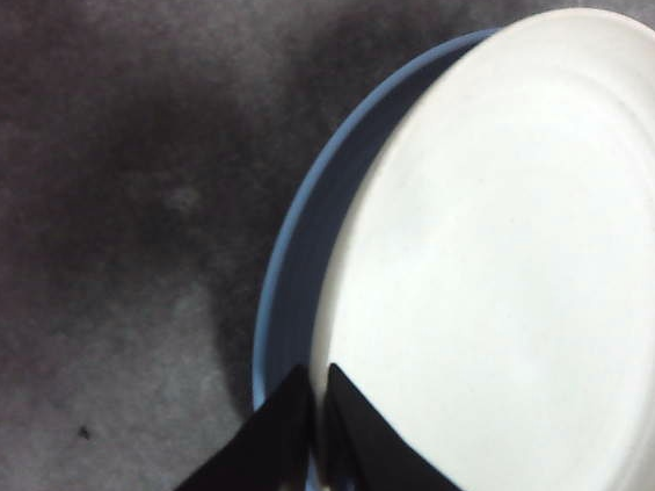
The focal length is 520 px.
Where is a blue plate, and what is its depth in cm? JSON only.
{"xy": [288, 289], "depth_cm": 16.2}
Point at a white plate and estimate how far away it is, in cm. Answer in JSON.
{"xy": [507, 289], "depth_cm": 16.7}
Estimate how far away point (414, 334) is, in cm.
14.5
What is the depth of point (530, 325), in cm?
17.6
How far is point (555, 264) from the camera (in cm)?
18.0
